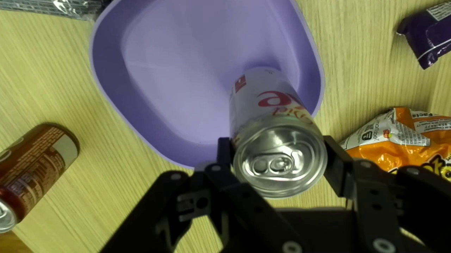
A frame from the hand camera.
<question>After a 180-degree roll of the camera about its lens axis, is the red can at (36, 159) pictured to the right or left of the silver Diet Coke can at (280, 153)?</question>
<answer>Right.</answer>
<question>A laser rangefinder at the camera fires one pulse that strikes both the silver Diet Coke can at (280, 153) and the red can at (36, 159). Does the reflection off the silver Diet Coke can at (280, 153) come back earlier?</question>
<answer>Yes.</answer>
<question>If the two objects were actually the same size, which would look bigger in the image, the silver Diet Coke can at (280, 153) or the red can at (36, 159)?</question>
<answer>The silver Diet Coke can.</answer>
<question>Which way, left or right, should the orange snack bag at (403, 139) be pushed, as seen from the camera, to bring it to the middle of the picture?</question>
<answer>Left.</answer>
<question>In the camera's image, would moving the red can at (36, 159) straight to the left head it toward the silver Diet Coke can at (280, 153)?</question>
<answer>No.</answer>
